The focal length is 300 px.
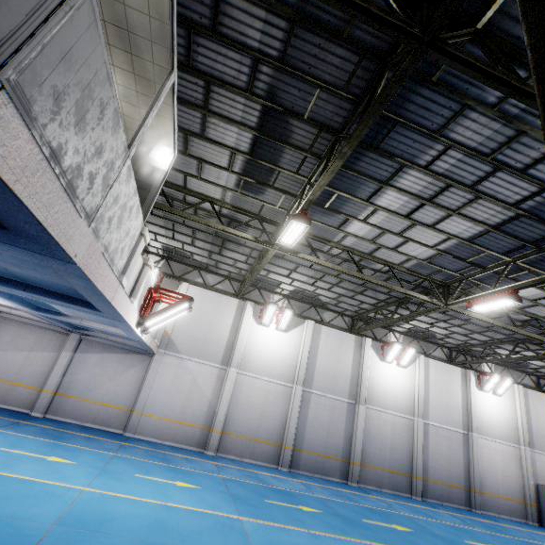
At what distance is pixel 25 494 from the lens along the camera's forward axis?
646 centimetres

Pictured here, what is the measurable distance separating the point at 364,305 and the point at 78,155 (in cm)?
1668

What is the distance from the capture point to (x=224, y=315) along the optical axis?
57.4 feet

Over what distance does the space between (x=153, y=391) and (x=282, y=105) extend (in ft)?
47.0

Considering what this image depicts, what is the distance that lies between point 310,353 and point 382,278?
6.81 m

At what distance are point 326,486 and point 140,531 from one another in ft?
36.7

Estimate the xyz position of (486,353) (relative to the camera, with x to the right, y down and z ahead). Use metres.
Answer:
(14.39, 5.42, 20.59)

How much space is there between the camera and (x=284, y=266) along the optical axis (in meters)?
15.2

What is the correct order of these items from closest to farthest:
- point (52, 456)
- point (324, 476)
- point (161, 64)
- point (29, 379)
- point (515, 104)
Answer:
1. point (161, 64)
2. point (515, 104)
3. point (52, 456)
4. point (29, 379)
5. point (324, 476)

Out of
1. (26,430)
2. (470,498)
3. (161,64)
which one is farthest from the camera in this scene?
(470,498)

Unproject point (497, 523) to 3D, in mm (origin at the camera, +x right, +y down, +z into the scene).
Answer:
(11736, 13104, 16159)

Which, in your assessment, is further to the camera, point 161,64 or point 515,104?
point 515,104

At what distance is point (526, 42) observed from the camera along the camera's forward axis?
221 cm

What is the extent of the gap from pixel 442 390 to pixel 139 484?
18.7 m

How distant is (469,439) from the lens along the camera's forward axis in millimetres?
19279

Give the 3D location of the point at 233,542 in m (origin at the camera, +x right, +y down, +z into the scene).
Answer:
(-0.86, 5.91, 6.73)

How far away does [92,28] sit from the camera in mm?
2411

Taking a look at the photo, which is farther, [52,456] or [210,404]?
[210,404]

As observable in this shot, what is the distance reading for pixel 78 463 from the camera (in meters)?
9.12

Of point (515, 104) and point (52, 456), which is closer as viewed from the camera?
point (515, 104)

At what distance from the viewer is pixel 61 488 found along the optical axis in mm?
7155

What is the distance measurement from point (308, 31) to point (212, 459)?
16014mm

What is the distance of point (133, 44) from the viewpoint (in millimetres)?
4364
